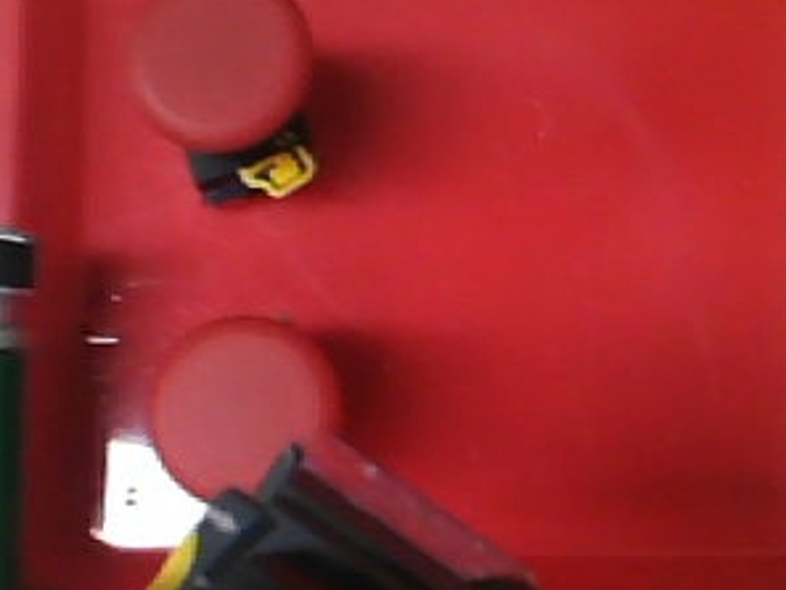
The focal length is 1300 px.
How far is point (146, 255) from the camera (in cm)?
33.4
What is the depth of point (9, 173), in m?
0.310
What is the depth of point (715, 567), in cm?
31.5
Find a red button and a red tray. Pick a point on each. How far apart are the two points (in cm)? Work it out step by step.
Red button: pixel (220, 48), depth: about 26.7 cm
Red tray: pixel (697, 257), depth: about 32.5 cm
Offset in the image plane: about 12.3 cm
Depth offset = 32.5 - 26.7 = 5.8 cm
Distance = sqrt(offset in the image plane^2 + depth offset^2) = sqrt(12.3^2 + 5.8^2) = 13.6 cm
